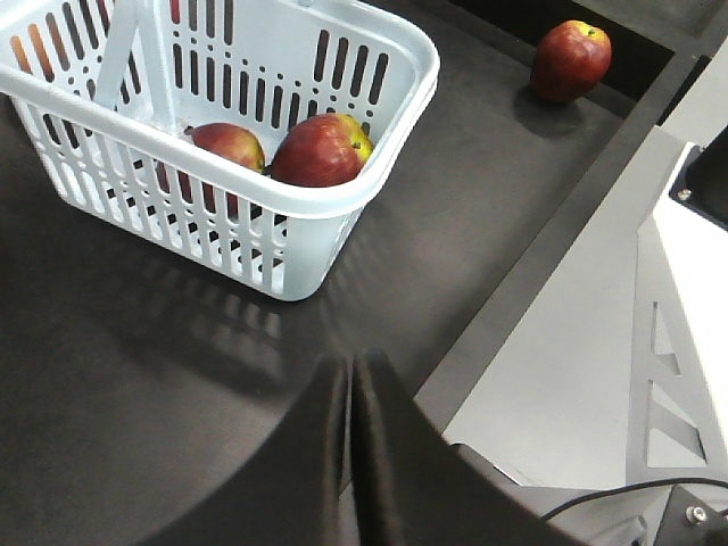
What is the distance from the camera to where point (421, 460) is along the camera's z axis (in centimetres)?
7.6

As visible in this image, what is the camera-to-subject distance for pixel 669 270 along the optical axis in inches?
16.42

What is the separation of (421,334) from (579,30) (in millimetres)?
366

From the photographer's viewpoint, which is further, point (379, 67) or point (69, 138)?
point (379, 67)

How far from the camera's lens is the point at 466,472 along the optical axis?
0.073m

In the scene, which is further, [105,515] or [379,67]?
[379,67]

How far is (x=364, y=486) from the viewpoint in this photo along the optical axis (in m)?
0.083

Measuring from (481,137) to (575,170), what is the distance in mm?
99

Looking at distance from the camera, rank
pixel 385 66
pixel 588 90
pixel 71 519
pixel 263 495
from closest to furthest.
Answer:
pixel 263 495
pixel 71 519
pixel 385 66
pixel 588 90

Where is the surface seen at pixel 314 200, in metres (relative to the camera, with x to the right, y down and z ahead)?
(-0.020, -0.024, 0.284)

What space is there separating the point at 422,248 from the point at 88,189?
266 mm

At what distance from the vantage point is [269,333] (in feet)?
1.348

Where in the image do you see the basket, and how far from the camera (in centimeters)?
(375,68), 41.2 centimeters

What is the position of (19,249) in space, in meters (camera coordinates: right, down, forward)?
(-0.248, 0.001, 0.418)

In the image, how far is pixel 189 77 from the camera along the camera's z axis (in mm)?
483

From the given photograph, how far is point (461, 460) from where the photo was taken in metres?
0.077

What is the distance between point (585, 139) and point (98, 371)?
516 millimetres

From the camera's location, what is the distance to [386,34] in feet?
1.273
